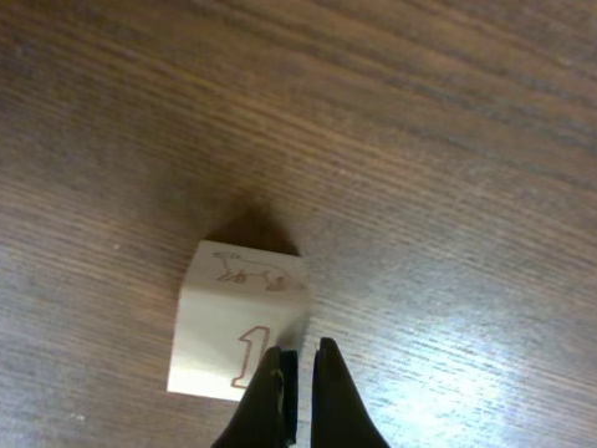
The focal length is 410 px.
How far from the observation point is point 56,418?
5.29 inches

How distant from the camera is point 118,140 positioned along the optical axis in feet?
0.351

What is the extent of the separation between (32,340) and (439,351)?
0.431 ft

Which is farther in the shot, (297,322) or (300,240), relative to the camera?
(300,240)

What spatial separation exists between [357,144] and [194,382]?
76 mm

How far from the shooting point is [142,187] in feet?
0.366

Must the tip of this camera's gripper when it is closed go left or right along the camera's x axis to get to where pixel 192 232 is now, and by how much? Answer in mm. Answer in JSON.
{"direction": "left", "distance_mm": 28}

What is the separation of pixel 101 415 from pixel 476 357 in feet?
0.423

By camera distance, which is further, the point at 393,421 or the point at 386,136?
the point at 393,421

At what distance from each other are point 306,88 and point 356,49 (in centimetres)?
1.6

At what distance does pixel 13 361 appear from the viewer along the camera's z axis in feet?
0.414

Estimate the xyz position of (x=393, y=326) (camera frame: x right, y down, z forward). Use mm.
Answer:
(31, 33, 131)

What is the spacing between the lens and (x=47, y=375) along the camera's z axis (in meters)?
0.129

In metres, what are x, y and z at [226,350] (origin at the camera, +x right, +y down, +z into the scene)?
(-0.018, 0.031, 0.100)

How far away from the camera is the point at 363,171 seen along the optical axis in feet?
0.374

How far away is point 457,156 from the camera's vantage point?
11.5cm

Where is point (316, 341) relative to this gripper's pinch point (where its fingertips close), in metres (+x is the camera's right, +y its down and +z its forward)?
(0.009, 0.004, 0.036)

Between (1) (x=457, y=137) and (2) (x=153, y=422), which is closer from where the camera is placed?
(1) (x=457, y=137)

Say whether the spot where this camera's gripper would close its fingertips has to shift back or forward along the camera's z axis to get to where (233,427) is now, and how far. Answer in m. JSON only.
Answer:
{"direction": "back", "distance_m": 0.030}

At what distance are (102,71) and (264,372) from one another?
0.084 metres

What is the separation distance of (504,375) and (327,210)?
87 millimetres

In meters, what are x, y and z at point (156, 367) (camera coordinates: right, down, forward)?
(-0.046, 0.047, 0.130)

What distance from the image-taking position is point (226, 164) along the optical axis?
111 millimetres

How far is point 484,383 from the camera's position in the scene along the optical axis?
14.1 centimetres

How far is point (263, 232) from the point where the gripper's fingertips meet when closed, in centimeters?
4.0
